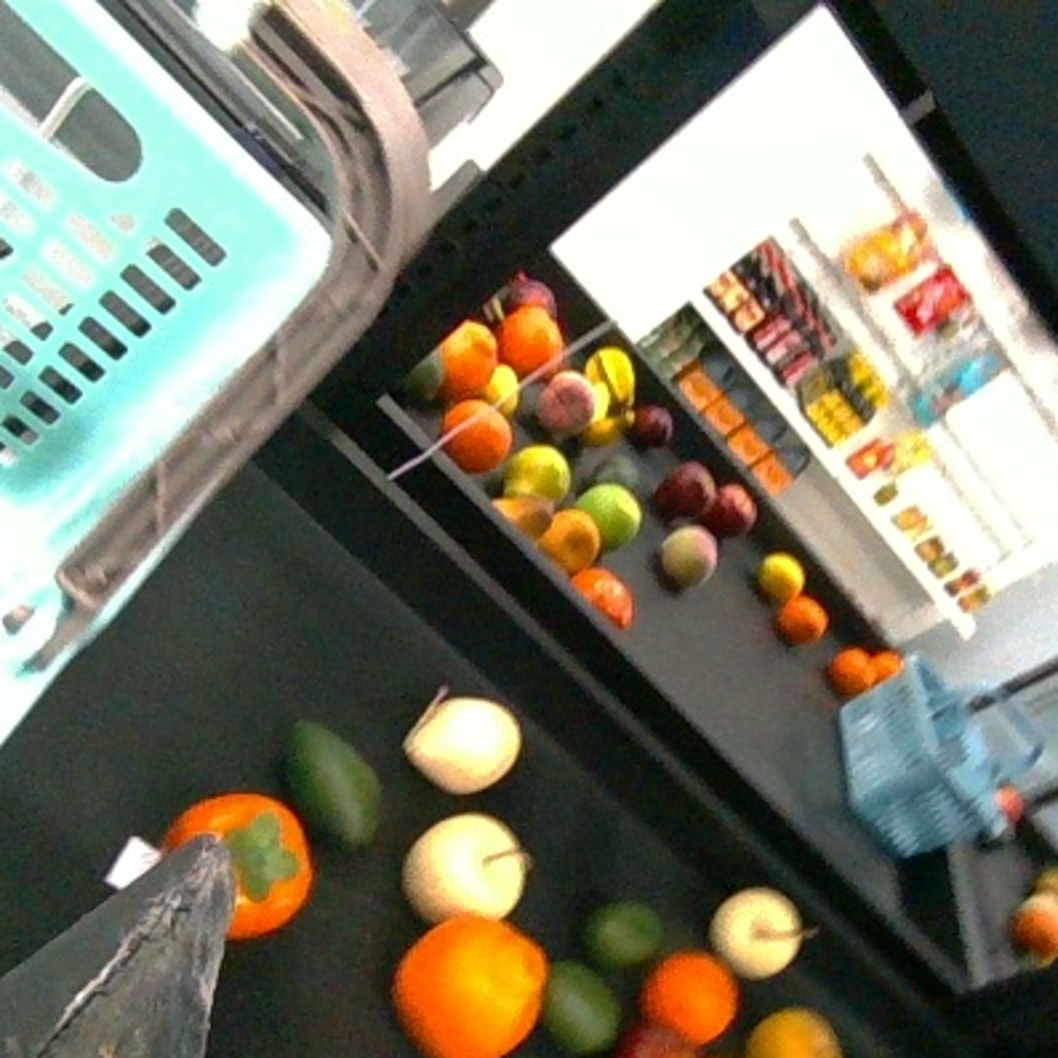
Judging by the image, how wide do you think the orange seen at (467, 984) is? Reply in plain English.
The true width of the orange seen at (467, 984) is 96 millimetres.
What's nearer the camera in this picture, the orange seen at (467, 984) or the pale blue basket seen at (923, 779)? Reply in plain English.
Between the orange seen at (467, 984) and the pale blue basket seen at (923, 779), the one more in the foreground is the orange.
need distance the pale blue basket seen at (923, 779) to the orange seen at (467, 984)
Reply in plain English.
The estimated distance from the orange seen at (467, 984) to the pale blue basket seen at (923, 779) is 1056 millimetres.
